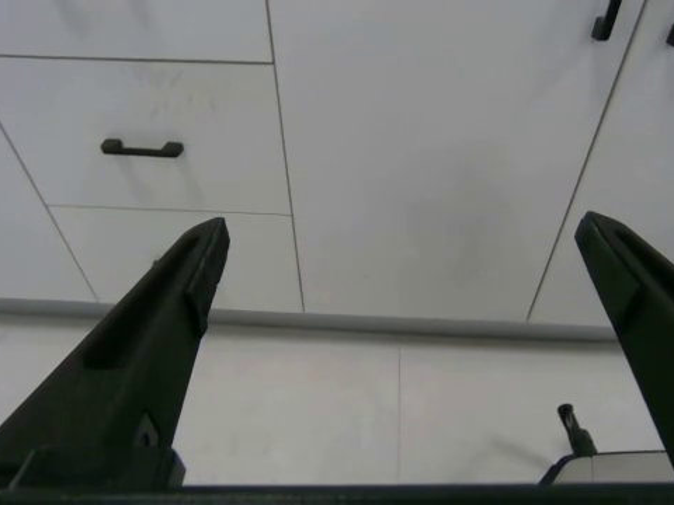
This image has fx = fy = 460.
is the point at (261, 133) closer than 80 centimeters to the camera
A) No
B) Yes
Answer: B) Yes
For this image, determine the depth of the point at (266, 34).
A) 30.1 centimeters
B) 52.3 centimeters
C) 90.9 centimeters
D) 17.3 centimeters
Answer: B) 52.3 centimeters
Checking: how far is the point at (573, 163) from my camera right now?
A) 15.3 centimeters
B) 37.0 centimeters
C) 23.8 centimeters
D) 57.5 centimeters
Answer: D) 57.5 centimeters
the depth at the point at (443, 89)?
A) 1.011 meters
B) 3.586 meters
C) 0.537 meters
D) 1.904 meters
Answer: C) 0.537 meters
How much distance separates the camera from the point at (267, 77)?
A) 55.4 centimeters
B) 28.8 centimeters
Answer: A) 55.4 centimeters
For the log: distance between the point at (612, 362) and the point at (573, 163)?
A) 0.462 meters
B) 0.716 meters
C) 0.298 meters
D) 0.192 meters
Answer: A) 0.462 meters
